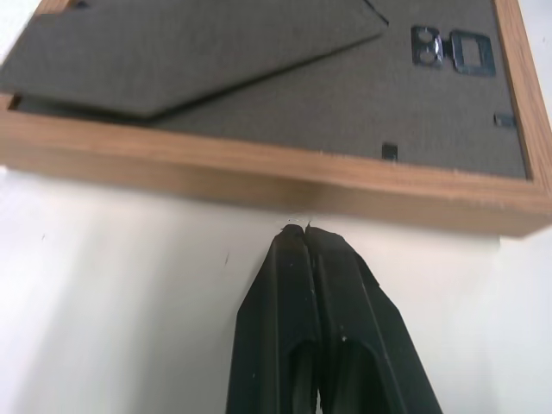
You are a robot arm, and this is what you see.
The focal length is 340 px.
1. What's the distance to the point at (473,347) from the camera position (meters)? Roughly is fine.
~0.10 meters
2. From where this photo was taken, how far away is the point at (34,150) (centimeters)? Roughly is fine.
~9 centimeters
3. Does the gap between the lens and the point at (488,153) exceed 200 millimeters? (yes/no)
No
